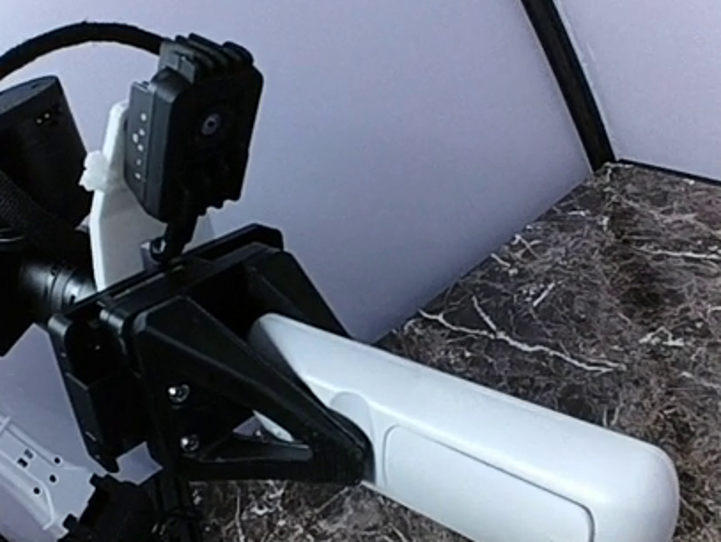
How far from the camera would you say pixel 271,30 is?

approx. 63.9 centimeters

Pixel 532,179: more than 110 centimeters from the lens or not?

no

Which is nearer to the camera, would you say: pixel 482,507 or pixel 626,0?

pixel 482,507

What depth would a depth sensor at the camera report for pixel 558,268?

approx. 67.0 centimeters

Is pixel 463,438 nearer the camera than pixel 305,387 is?

yes

Estimate the distance that separates pixel 305,387 and pixel 271,30.

approx. 55.9 centimeters

